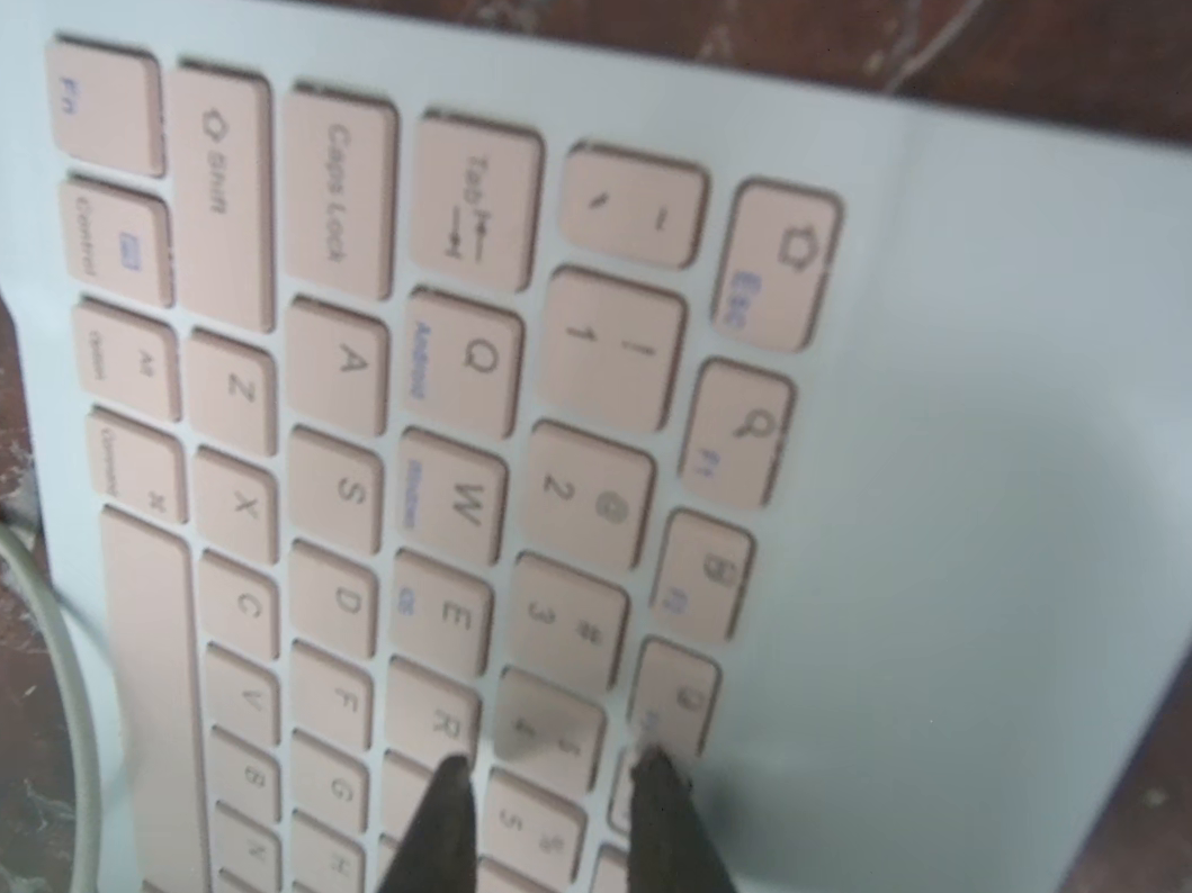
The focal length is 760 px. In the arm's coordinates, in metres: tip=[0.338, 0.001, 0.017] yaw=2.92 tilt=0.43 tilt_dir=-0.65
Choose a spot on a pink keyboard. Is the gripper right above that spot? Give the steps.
Pink keyboard: at (339, 637)
Spot straight below the gripper: (566, 768)
Offset right in the picture ≈ -0.034 m
Offset up in the picture ≈ 0.010 m
Picture right, in the arm's axes = (cos(yaw), sin(yaw)) = (cos(2.92), sin(2.92)) = (-0.976, 0.220)
Picture up, in the arm's axes = (-sin(yaw), cos(yaw)) = (-0.220, -0.976)
Move = offset right × picture right + offset up × picture up = -0.034 × (-0.976, 0.220) + 0.010 × (-0.220, -0.976) = (0.031, -0.017) m
New position = tip + move = (0.338, 0.001) + (0.031, -0.017) = (0.369, -0.016) m
Distance to move = √(0.031² + (-0.017)²) = 0.035 m
Lined up (within 0.02 m)? 0.035 ≥ 0.02, so no
